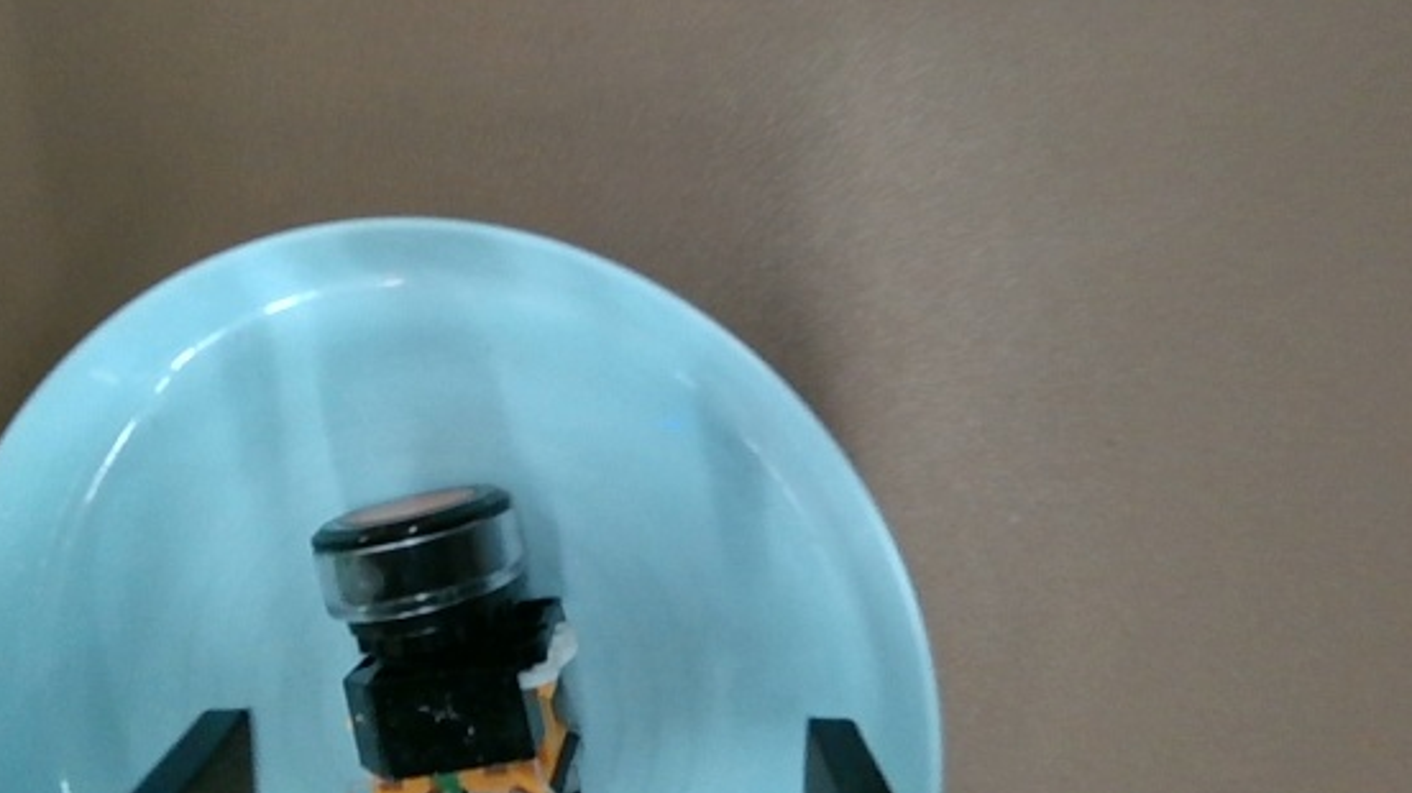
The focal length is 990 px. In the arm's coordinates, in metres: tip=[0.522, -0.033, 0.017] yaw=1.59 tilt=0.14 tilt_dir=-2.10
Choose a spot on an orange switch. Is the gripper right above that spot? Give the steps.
Orange switch: pixel (441, 702)
Spot straight below the gripper: (539, 745)
Gap right in the picture ~ -0.016 m
Gap up in the picture ~ 0.007 m
Picture right, in the arm's axes = (cos(yaw), sin(yaw)) = (cos(1.59), sin(1.59)) = (-0.019, 1.000)
Picture up, in the arm's axes = (-sin(yaw), cos(yaw)) = (-1.000, -0.019)
Move = gap right * picture right + gap up * picture up = -0.016 * (-0.019, 1.000) + 0.007 * (-1.000, -0.019) = (-0.007, -0.016) m
New position = tip + move = (0.522, -0.033) + (-0.007, -0.016) = (0.515, -0.049) m
Length of the move = sqrt((-0.007)**2 + (-0.016)**2) = 0.017 m
Lined up (within 0.02 m)? 0.017 < 0.02, so yes
